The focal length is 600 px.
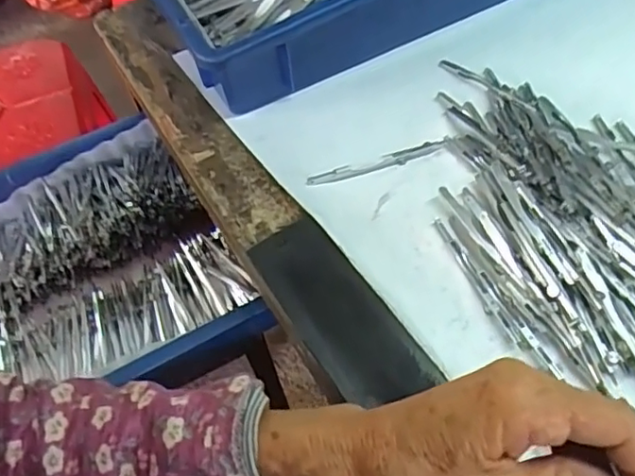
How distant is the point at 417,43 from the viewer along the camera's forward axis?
538 mm

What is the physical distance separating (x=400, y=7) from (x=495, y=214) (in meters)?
0.201

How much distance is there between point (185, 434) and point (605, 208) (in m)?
0.299

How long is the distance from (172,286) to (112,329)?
69 mm

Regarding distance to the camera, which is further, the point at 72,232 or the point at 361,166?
the point at 72,232

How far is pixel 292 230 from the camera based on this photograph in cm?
41.9

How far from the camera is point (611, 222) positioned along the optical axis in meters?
0.383

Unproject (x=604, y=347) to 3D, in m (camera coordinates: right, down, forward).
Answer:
(0.168, 0.064, 0.349)

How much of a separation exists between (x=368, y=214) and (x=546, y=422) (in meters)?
0.240

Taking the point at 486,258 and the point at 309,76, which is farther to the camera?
the point at 309,76

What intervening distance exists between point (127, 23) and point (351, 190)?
0.342 metres

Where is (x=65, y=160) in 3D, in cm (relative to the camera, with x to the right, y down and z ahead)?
(-28.7, -8.9, 68.1)

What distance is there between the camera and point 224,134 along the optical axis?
19.67 inches

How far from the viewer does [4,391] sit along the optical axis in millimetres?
300

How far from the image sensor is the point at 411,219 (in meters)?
0.421

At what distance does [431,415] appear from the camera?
0.748ft

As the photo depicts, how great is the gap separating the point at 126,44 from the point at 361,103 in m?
0.258

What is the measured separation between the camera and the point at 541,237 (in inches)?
15.10

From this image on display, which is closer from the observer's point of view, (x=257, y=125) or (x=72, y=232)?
(x=257, y=125)

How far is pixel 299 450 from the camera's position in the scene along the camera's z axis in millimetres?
246

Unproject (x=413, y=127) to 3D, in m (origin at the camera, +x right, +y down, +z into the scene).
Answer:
(0.076, -0.087, 0.471)

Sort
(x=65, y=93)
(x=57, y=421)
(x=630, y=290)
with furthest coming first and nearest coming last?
(x=65, y=93) > (x=630, y=290) > (x=57, y=421)

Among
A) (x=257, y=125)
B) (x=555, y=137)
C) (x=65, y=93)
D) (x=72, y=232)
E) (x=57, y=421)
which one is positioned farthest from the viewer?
(x=65, y=93)
